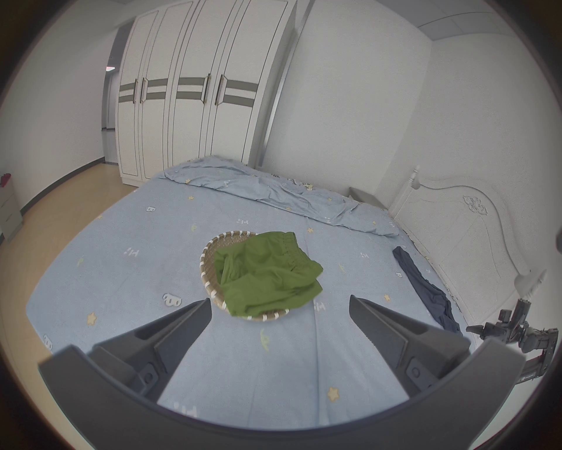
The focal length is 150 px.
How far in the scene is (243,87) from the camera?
0.865m

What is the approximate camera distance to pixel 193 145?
1.114 meters

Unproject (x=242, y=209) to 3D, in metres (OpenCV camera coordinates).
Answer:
(-0.189, -0.080, 0.720)

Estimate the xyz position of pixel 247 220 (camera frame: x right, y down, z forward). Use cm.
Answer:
(-14.8, -2.3, 66.4)

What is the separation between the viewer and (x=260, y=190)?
2.720ft

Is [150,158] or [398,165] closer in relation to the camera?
[150,158]

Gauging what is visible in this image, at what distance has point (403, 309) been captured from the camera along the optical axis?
0.467 meters

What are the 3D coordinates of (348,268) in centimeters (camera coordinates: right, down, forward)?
(28.3, 17.9, 59.0)

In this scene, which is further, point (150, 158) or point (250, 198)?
point (150, 158)

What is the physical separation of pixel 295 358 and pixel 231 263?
0.883 feet

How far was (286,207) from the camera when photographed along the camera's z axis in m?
0.837

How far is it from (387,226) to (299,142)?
49.03 inches

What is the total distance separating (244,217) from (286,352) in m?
0.538

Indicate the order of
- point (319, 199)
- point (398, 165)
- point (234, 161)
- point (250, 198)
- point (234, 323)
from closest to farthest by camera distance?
point (234, 323)
point (250, 198)
point (319, 199)
point (234, 161)
point (398, 165)

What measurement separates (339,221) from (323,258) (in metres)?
0.355

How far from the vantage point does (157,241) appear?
42.1cm

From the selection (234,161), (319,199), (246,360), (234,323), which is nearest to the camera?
(246,360)

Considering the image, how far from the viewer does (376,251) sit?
76.6 cm

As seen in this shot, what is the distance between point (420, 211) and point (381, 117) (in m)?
1.154

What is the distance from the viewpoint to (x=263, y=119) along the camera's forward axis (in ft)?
4.133

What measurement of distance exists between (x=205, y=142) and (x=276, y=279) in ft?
4.256

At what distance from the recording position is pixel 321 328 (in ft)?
1.174

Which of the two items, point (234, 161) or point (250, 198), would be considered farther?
point (234, 161)
